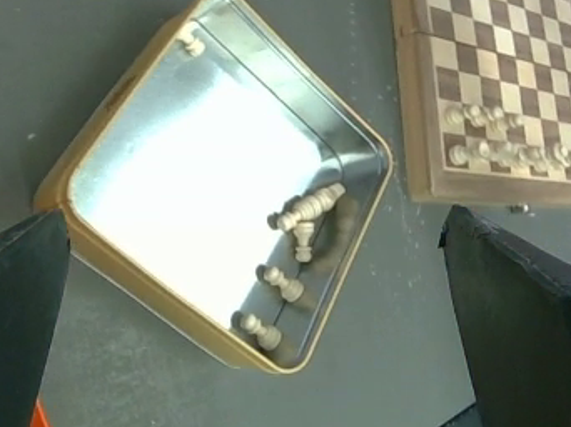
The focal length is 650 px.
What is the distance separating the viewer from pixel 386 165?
0.472 m

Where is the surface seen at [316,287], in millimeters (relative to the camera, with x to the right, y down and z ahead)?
(20, 49, 449)

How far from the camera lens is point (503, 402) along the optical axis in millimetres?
119

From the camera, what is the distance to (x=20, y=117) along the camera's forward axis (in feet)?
1.209

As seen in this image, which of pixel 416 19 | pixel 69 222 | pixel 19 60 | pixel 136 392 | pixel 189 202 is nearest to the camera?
pixel 69 222

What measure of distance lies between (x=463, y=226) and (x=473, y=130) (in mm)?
473

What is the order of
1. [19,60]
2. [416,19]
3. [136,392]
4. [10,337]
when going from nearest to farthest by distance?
1. [10,337]
2. [19,60]
3. [136,392]
4. [416,19]

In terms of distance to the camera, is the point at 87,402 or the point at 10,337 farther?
the point at 87,402

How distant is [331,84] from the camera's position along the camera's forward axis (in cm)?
52.3

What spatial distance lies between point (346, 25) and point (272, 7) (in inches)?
3.02

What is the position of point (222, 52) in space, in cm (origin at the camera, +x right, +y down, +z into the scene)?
(-4.4, -11.4, 45.1)

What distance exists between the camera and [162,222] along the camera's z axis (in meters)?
0.416

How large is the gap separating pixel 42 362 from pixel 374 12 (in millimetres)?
497

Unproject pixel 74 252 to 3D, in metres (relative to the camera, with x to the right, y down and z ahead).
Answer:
(-0.124, 0.023, 0.379)

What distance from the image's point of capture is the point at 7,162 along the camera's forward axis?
14.24 inches

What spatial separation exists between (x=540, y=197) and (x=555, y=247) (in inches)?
2.96

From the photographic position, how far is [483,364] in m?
0.128

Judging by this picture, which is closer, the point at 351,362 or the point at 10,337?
the point at 10,337

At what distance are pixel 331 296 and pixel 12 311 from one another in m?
0.319

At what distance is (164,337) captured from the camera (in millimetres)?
410

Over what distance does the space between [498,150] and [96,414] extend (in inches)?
16.31

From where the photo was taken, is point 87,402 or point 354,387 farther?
point 354,387

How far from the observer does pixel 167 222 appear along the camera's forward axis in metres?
0.417
